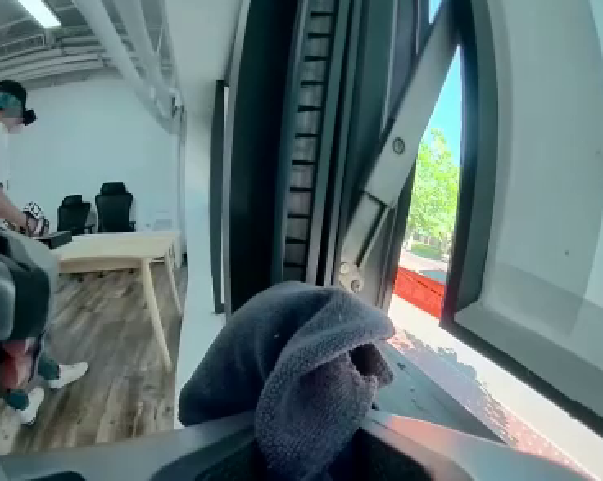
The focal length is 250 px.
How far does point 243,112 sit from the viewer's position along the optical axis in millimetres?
147

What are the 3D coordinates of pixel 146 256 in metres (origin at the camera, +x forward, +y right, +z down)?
(1.101, -0.739, 0.051)

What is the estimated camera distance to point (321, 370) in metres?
0.072

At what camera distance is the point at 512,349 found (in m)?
0.141

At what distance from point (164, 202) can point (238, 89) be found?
3.613 m

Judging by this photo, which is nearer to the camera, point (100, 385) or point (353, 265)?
point (353, 265)

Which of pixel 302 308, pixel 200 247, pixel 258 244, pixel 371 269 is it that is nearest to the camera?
pixel 302 308

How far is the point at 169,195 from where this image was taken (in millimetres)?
3232

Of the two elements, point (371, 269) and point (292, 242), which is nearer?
point (292, 242)

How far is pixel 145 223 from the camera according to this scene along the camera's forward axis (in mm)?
3243

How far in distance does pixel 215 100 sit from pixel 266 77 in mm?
1799

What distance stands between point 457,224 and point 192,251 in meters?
2.767

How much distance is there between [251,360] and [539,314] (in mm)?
226

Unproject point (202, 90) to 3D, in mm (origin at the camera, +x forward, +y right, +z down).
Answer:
(1722, -733, -1125)

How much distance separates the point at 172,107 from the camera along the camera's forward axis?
9.629 feet

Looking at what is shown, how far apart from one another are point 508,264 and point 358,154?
16.2 cm

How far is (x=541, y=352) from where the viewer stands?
0.420ft

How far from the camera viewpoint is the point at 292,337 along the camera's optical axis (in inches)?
3.41

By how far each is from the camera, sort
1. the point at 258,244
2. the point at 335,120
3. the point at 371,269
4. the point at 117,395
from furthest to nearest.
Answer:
the point at 117,395 → the point at 371,269 → the point at 258,244 → the point at 335,120

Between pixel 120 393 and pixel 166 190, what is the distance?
2773mm

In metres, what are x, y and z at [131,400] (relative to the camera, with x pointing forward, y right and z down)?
(0.992, -0.912, 0.779)

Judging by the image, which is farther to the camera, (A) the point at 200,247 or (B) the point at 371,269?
(A) the point at 200,247

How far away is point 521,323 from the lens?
160 millimetres
